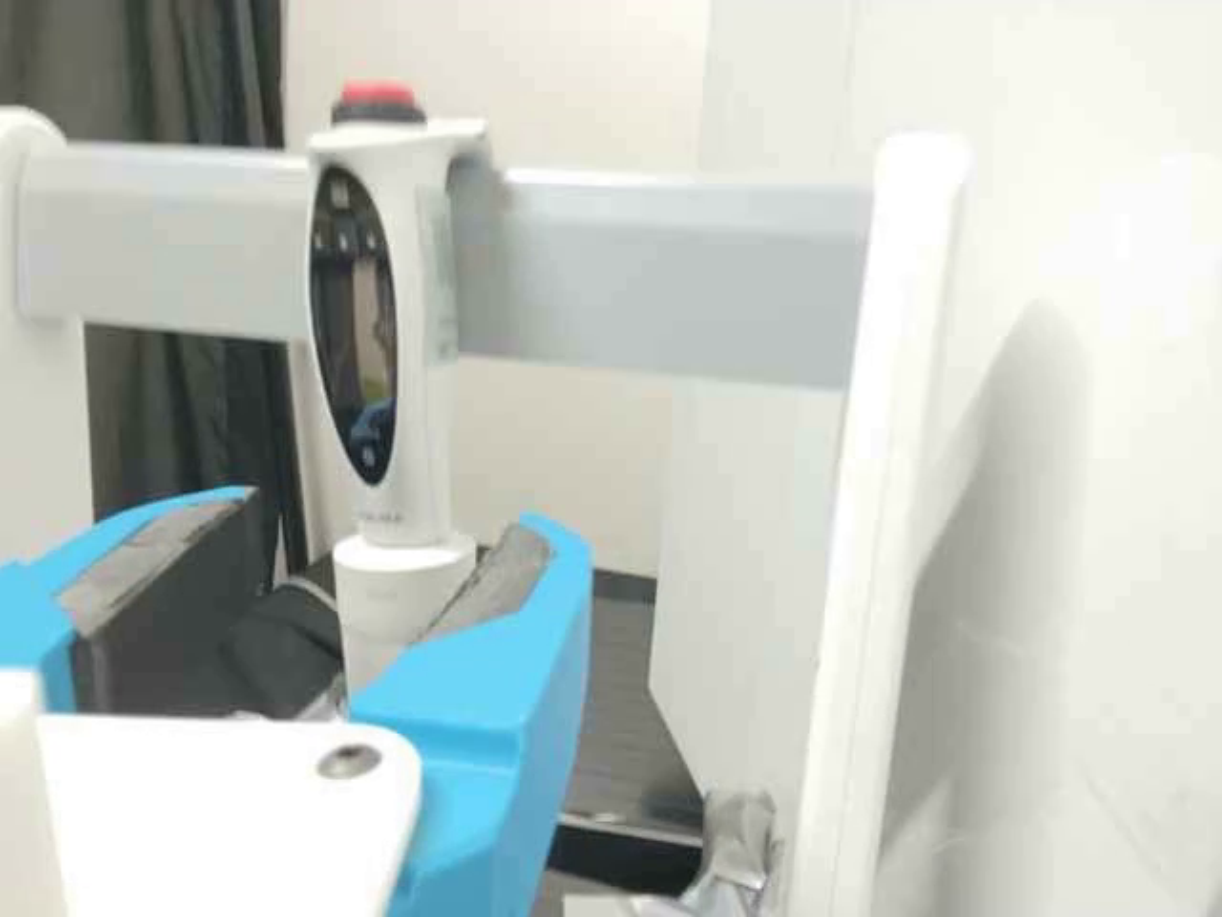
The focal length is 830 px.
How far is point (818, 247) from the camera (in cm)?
20.6
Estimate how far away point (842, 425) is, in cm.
21.4
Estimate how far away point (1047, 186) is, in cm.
22.1
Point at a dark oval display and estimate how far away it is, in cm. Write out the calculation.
Pixel: (350, 258)
Edges: (341, 169), (367, 482)
Span in the image = sqrt((367 - 341)**2 + (482 - 169)**2) = 314 px
Real span ~ 7.9 cm
Depth = focal length * real span / span in the image = 830 * 7.9 / 314 = 20.9 cm
